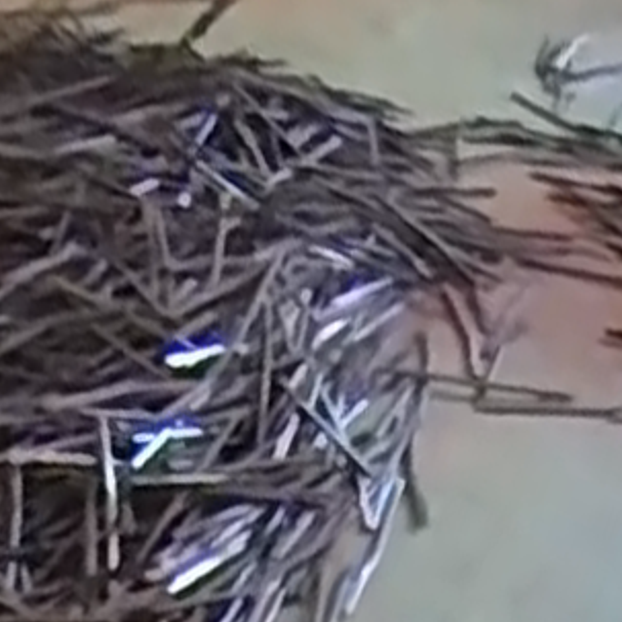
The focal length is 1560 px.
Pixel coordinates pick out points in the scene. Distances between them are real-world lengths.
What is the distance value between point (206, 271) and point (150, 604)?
0.230 m

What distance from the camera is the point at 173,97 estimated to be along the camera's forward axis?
0.999 meters

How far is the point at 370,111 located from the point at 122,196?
0.915ft

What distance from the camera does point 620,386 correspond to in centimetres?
76.5

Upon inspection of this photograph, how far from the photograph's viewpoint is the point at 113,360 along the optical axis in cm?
70.8

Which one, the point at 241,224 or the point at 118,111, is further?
the point at 118,111

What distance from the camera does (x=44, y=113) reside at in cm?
98.9

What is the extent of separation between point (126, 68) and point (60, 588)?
50.4cm

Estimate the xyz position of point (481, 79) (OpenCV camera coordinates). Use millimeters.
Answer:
(127, -172, 1179)

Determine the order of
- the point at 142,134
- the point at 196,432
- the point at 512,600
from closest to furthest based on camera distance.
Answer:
the point at 512,600
the point at 196,432
the point at 142,134

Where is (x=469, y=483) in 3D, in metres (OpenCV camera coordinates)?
(0.070, 0.076, 0.690)

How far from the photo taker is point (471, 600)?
61.9 centimetres

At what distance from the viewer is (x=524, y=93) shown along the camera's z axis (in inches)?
45.04

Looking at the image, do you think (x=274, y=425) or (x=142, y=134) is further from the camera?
(x=142, y=134)

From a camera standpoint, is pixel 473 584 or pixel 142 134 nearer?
pixel 473 584

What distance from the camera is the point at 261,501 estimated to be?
0.646 m

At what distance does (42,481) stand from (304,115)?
0.443 m

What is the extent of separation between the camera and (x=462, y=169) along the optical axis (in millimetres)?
1010

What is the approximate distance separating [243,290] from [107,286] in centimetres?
6.4

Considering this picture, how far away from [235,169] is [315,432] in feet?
0.933

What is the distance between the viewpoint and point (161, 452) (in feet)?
2.191

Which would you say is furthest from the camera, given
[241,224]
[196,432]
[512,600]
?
[241,224]

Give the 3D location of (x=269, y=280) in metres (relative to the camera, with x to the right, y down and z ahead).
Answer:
(-0.019, -0.014, 0.758)
